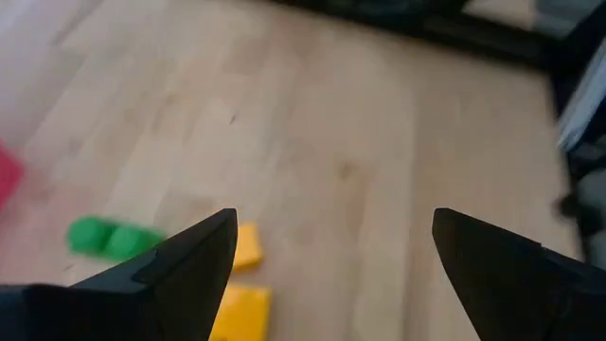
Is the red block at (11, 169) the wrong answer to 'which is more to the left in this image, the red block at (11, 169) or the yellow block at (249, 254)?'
no
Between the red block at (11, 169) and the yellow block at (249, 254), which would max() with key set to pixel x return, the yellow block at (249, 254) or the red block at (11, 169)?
the yellow block
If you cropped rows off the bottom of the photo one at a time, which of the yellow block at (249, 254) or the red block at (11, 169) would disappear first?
the yellow block
